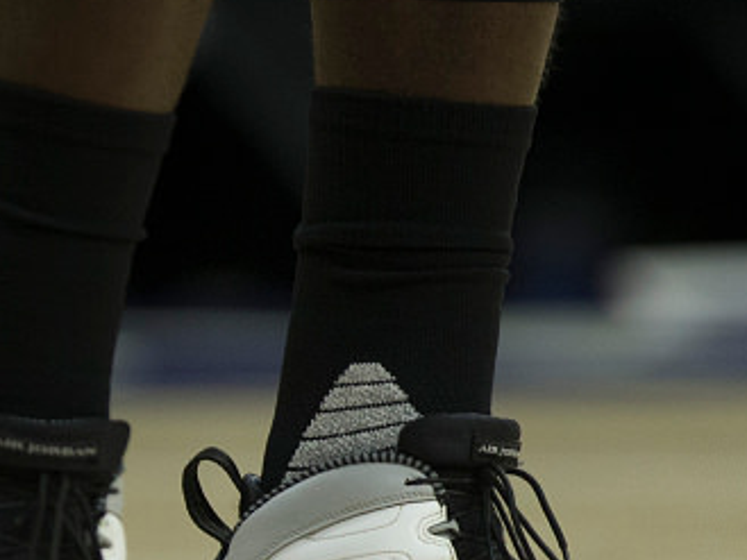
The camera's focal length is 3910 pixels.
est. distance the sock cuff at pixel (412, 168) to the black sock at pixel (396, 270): 0.05 m
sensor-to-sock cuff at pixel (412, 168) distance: 1.71 m
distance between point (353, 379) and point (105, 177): 0.17 m
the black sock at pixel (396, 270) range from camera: 1.73 m
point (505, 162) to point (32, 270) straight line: 0.23 m
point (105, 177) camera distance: 1.63 m
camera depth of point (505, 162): 1.73 m
